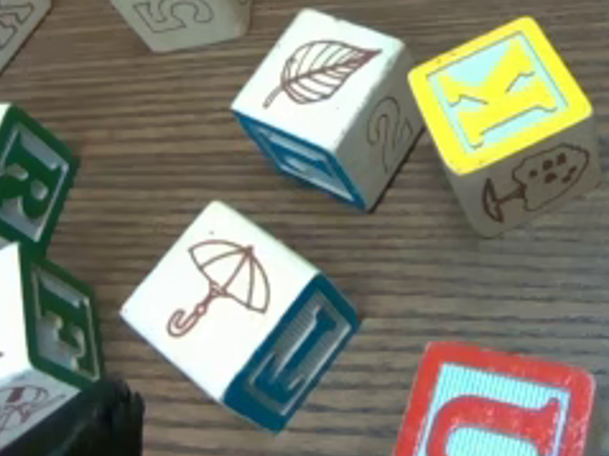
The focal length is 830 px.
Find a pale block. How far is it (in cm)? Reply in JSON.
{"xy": [327, 115], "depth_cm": 17.4}
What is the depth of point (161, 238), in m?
0.204
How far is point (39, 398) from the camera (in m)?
0.169
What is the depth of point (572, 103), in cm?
16.3
